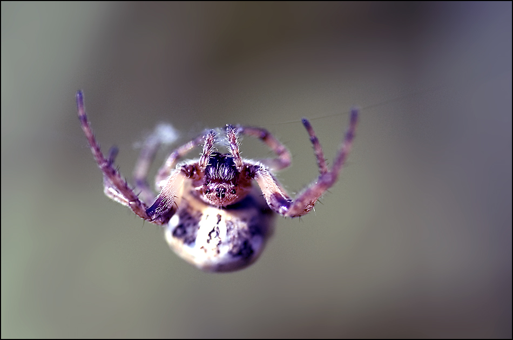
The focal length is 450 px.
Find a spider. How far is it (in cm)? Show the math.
Location: (216, 192)
Edges: (104, 192), (329, 188)
Size in the image = √((329 - 104)² + (192 - 188)²) = 225 px
True size ≈ 1.4 cm
Depth = focal length × true size / size in the image = 450 × 1.4 / 225 = 2.8 cm
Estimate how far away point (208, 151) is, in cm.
2.6
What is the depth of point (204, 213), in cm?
3.0
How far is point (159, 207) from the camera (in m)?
0.028
